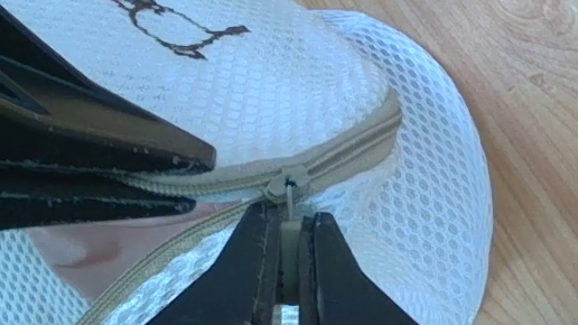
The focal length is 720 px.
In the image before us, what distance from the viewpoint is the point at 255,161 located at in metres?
0.147

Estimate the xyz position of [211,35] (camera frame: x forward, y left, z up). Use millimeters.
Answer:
(180, 19, 32)

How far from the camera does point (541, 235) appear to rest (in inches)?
10.29

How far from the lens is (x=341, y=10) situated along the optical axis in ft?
0.986

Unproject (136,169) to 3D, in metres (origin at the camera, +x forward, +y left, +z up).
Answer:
(0.125, 0.026, -0.001)

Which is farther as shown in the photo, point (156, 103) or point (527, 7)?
point (527, 7)

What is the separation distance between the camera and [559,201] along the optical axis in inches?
10.17

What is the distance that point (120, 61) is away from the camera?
15.9cm

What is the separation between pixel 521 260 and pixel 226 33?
0.147m

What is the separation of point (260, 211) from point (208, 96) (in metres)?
0.034

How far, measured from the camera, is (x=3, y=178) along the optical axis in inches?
4.31

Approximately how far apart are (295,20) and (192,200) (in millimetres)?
84

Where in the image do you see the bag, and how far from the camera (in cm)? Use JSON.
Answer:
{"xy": [263, 76], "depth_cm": 17.4}

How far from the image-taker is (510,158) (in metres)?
0.267

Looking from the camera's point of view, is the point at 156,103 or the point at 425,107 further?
the point at 425,107

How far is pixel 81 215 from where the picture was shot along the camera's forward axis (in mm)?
120

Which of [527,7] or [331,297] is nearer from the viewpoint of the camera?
[331,297]

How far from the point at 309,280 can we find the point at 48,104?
0.051 metres
